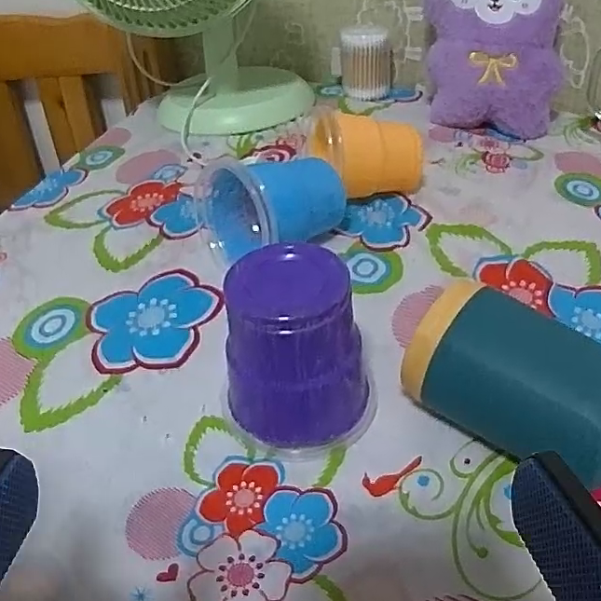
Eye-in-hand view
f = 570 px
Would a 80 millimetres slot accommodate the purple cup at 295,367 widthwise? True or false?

True

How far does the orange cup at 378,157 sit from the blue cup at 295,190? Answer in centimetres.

roughly 8.4 centimetres

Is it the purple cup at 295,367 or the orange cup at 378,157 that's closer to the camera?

The purple cup, it seems.

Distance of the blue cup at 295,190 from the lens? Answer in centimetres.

Somewhere near 35.0 centimetres.

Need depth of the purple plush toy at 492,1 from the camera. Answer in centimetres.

Looks like 46.1 centimetres.

